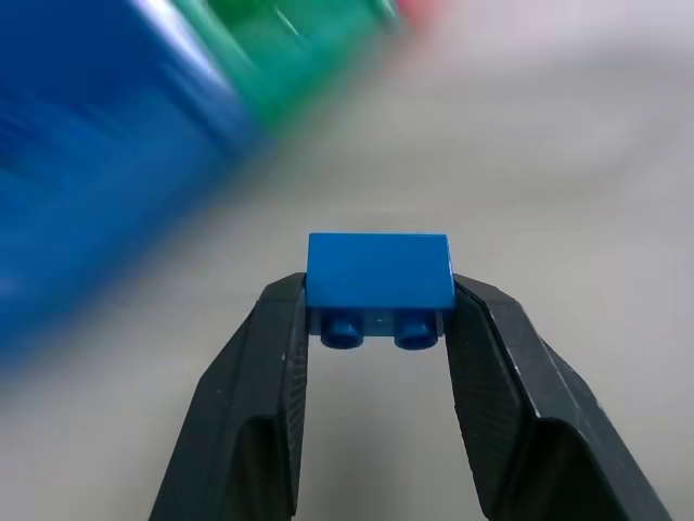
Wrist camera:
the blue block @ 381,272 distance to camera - 92 mm
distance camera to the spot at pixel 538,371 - 63 mm
